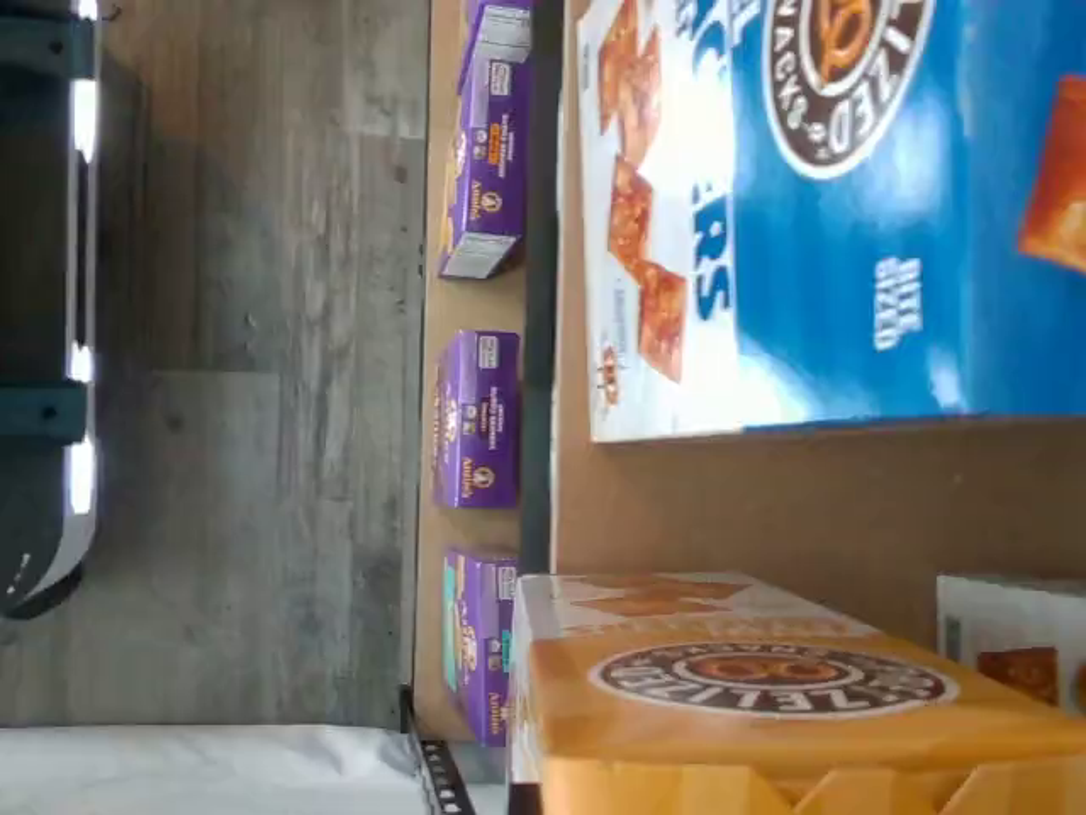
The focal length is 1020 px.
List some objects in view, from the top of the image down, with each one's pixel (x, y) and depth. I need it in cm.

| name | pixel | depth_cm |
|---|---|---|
| purple snack box | [486, 185] | 79.9 |
| blue cracker box | [796, 211] | 18.5 |
| purple snack box | [475, 428] | 78.7 |
| purple snack box | [479, 590] | 78.7 |

